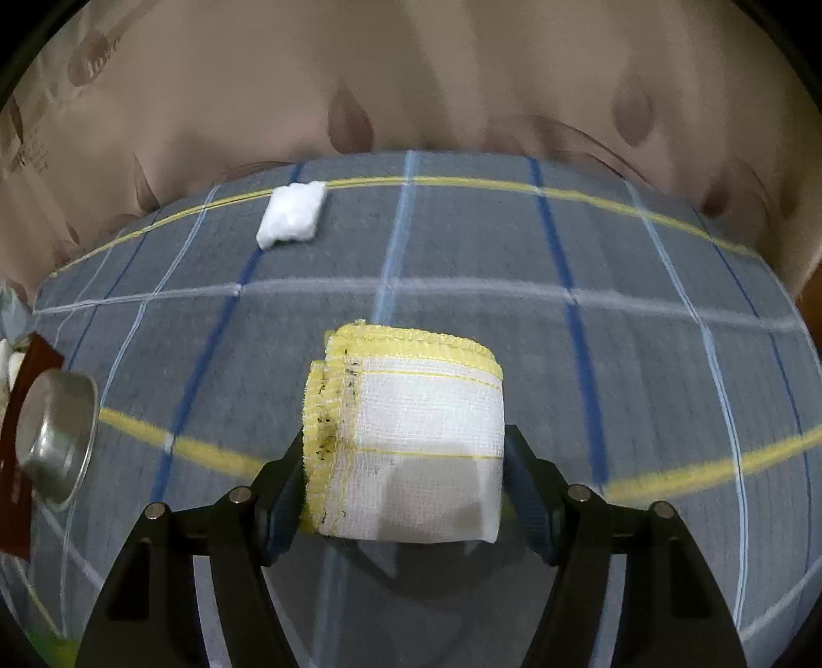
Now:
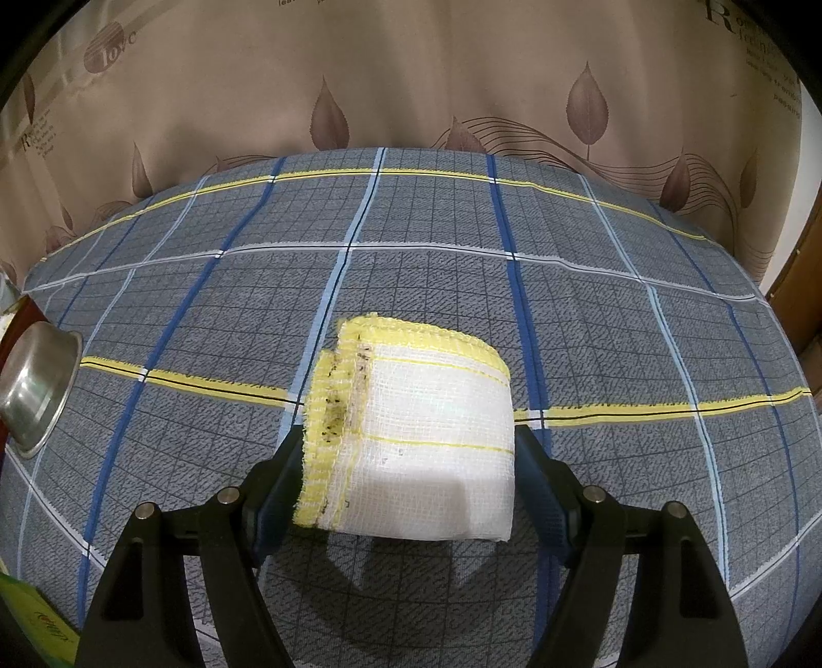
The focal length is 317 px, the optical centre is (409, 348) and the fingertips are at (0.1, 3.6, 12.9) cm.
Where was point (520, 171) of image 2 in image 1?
[566, 179]
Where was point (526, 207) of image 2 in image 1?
[578, 228]
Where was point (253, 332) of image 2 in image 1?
[287, 400]
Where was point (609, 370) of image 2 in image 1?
[665, 433]
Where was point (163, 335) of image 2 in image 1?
[184, 395]
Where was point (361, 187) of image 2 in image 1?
[393, 202]
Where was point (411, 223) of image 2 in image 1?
[456, 252]
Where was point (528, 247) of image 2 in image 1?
[586, 283]
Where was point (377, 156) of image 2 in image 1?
[407, 161]
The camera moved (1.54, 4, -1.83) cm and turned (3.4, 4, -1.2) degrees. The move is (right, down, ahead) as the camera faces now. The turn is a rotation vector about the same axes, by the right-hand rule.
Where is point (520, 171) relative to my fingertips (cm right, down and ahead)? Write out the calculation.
Same point in image 1: (566, 179)
Lens distortion: large, but it mostly cancels out here
Without the rotation = (566, 179) rotated by (-3.4, -4, 1.2) degrees = (538, 210)
Shift in y = 210 - 171 = 39 px
Pixels from centre = 210 - 348 = -138 px
Depth = (focal length * move down - pixels from centre * move ahead) / shift = (317 * 4 - (-138) * (-1.83)) / 39 = (1268 - 252.54) / 39 = 1015.46 / 39 = 26.0 cm
Right of the camera ≈ 10.8 cm
Down from the camera ≈ -17.2 cm
From the fingertips = (right, down, depth) - fingertips = (10.8, -17.2, 26.0) - (0.1, 3.6, 12.9) = (10.7, -20.8, 13.1) cm
Between the fingers? no
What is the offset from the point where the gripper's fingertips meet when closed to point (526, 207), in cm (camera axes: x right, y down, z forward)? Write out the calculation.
Same point in image 1: (578, 228)
Lens distortion: large, but it mostly cancels out here
Without the rotation = (578, 228) rotated by (-3.4, -4, 1.2) degrees = (550, 256)
Shift in y = 256 - 207 = 49 px
Pixels from centre = 256 - 348 = -92 px
Depth = (focal length * move down - pixels from centre * move ahead) / shift = (317 * 4 - (-92) * (-1.83)) / 49 = (1268 - 168.36) / 49 = 1099.64 / 49 = 22.4 cm
Right of the camera ≈ 9.4 cm
Down from the camera ≈ -11.3 cm
From the fingertips = (right, down, depth) - fingertips = (9.4, -11.3, 22.4) - (0.1, 3.6, 12.9) = (9.3, -14.9, 9.5) cm
Between the fingers? no
